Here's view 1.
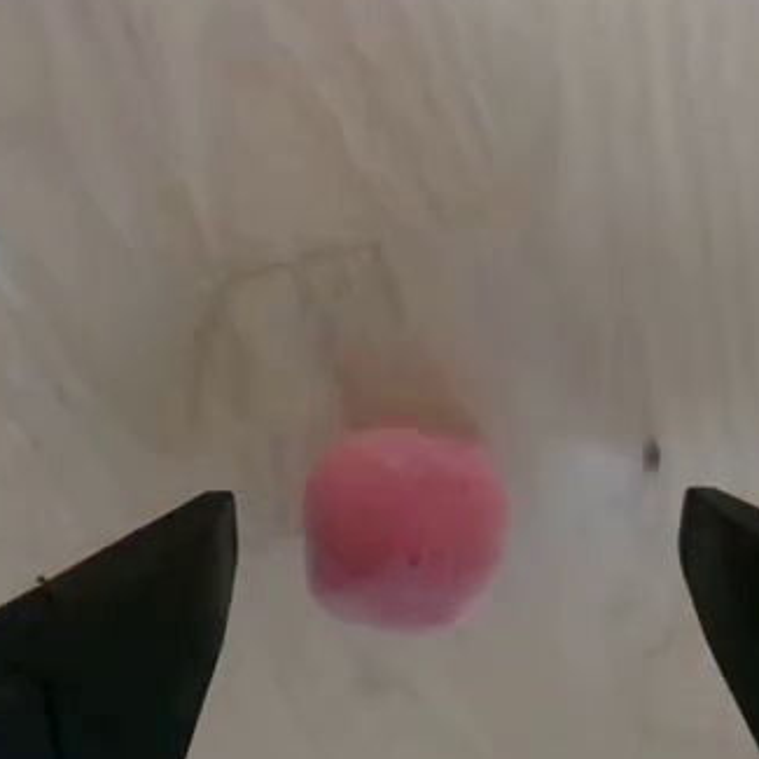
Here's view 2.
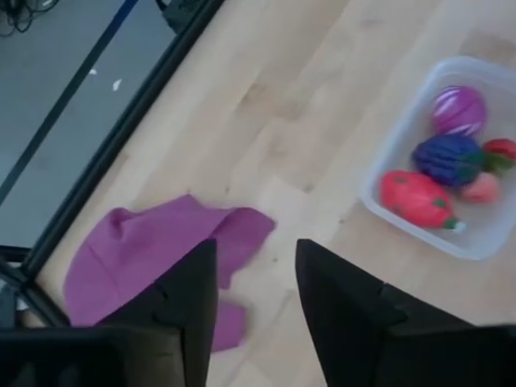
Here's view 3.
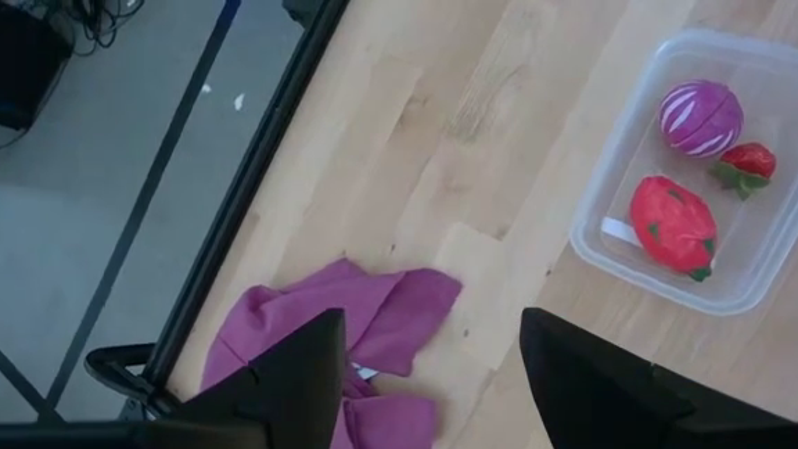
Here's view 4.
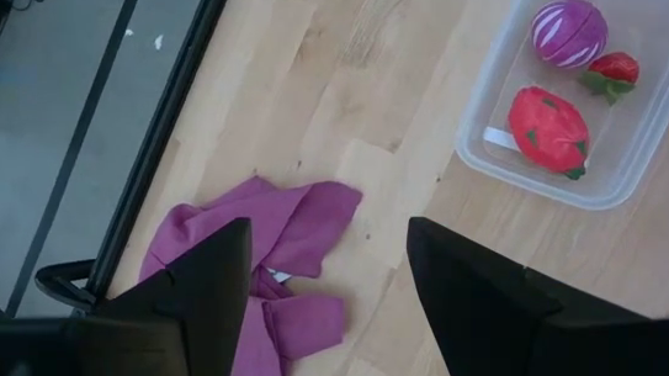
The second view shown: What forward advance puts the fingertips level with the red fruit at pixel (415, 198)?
About 20.5 centimeters

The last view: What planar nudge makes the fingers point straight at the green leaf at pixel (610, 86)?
Right: 22.8 centimeters; up: 1.2 centimeters

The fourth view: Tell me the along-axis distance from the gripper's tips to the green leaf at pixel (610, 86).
About 20.8 centimeters

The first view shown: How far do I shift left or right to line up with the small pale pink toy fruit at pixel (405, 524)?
Left: 0.7 centimeters

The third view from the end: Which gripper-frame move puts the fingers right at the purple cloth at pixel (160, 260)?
Left: 8.9 centimeters; down: 15.2 centimeters; forward: 25.9 centimeters

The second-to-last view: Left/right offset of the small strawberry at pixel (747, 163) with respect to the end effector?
Right: 22.8 centimeters

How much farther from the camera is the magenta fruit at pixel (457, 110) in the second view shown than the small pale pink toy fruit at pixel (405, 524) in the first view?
21.3 centimeters

